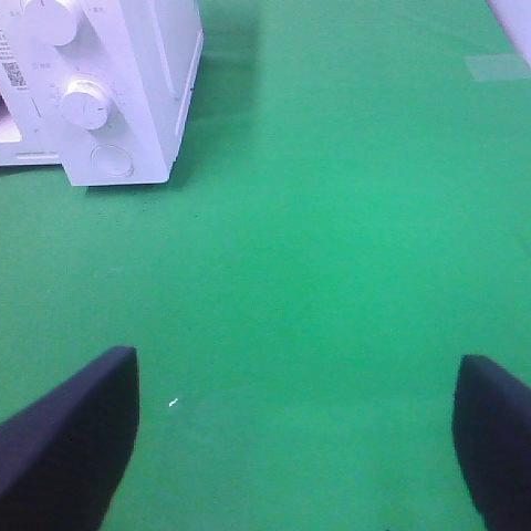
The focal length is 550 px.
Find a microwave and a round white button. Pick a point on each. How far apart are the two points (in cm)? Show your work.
Microwave: at (82, 87), depth ≈ 43.3 cm
Round white button: at (54, 21), depth ≈ 39.0 cm
Offset in the image plane ≈ 3.4 cm
Depth offset = 43.3 - 39.0 = 4.3 cm
Total distance = sqrt(offset in the image plane^2 + depth offset^2) = sqrt(3.4^2 + 4.3^2) = 5.5 cm
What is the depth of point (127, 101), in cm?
45.2
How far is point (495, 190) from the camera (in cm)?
52.1
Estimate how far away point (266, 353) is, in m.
0.415
